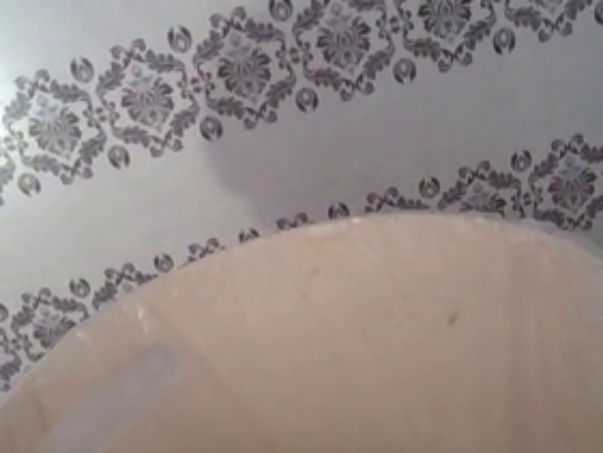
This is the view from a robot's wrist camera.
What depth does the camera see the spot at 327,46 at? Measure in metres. About 0.500 metres.
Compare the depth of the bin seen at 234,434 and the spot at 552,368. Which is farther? The bin seen at 234,434.
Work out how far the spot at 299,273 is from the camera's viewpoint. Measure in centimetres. About 40.1 centimetres.
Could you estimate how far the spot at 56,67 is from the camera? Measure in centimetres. About 49.2 centimetres.
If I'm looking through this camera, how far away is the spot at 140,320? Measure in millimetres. About 386 millimetres.
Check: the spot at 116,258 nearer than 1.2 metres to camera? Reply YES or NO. YES.
